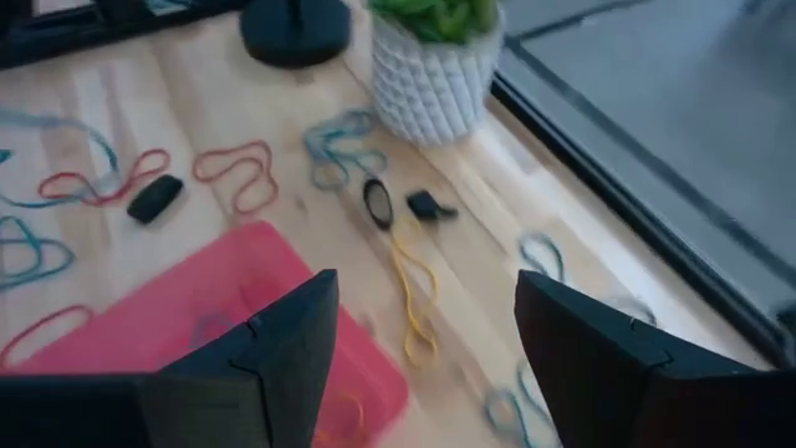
How far do I shift left or right to line up with the black strip at (717, 291)?
A) right 10.8 inches
B) left 10.8 inches
-> A
Is the white plant pot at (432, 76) less than 8.8 inches from the gripper's fingertips?
A) No
B) Yes
-> A
Looking down the gripper's axis, how far ahead of the tips is the black strip at (717, 291)?
A) 15.3 inches
B) 8.6 inches
-> B
